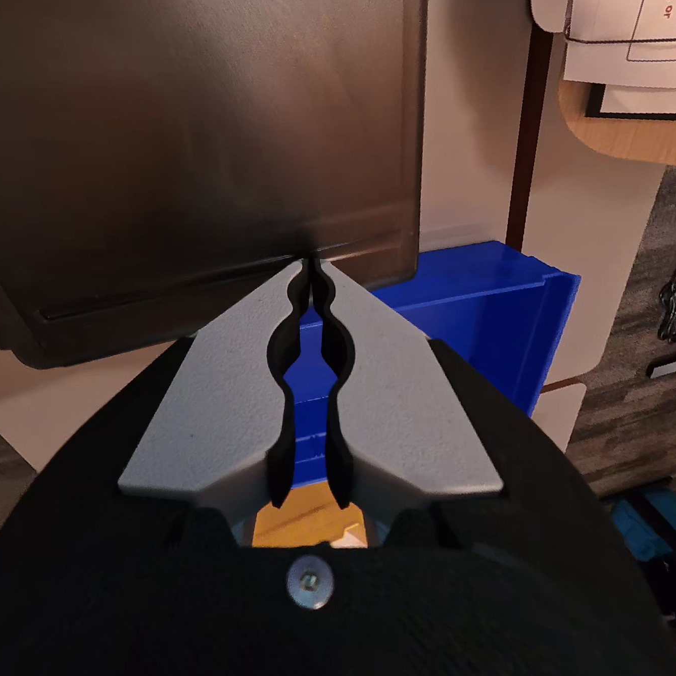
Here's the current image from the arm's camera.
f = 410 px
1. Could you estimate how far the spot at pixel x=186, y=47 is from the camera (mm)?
Around 99 mm.
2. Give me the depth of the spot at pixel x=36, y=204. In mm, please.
Around 112 mm.
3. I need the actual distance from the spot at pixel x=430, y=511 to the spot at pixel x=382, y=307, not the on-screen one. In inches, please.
Around 2.1 in.
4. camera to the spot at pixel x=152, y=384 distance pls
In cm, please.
Around 8.1 cm.
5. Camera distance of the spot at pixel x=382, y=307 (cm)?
Around 10.6 cm.
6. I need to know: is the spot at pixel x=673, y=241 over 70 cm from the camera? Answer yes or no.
Yes.
